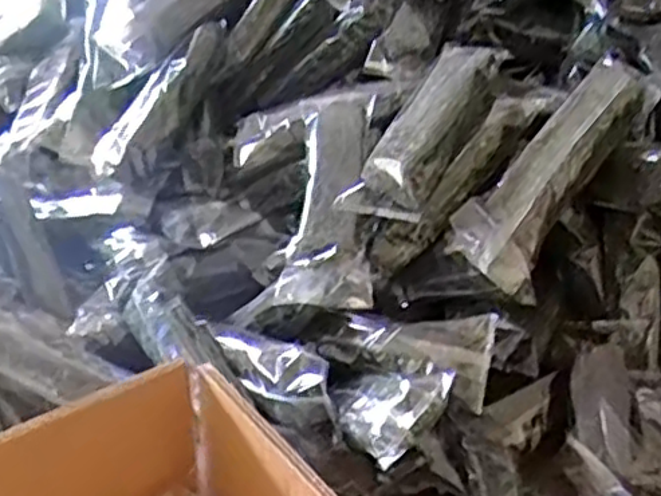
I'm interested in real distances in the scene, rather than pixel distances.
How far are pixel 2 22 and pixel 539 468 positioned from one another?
1.116 metres

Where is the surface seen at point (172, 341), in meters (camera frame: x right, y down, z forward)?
(-0.176, 0.104, 0.934)

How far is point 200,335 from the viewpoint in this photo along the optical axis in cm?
95.2

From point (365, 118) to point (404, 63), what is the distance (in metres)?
0.139

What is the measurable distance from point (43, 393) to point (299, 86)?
59.2 cm

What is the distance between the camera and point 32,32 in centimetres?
134.2

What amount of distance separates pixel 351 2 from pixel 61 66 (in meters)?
0.487

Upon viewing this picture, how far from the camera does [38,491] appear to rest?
1.634 feet

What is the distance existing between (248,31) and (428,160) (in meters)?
0.431

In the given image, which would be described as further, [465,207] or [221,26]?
[221,26]

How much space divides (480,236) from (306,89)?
48.1 centimetres

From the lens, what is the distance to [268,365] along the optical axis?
0.881 metres

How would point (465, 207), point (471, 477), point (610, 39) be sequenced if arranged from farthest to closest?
point (610, 39) → point (465, 207) → point (471, 477)

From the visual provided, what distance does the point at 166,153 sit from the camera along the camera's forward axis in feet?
3.861

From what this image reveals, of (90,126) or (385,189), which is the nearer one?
(385,189)

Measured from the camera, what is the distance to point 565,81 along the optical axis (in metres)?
1.119

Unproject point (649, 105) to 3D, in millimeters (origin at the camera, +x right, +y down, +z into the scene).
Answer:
(389, -174, 995)

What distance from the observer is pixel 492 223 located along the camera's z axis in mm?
888

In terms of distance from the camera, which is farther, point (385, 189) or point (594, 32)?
point (594, 32)

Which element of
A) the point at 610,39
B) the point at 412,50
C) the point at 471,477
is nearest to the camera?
the point at 471,477

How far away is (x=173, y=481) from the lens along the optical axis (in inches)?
20.39

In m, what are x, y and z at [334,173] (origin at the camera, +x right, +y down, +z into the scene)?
(0.005, -0.086, 0.963)

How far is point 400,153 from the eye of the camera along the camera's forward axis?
0.923 metres
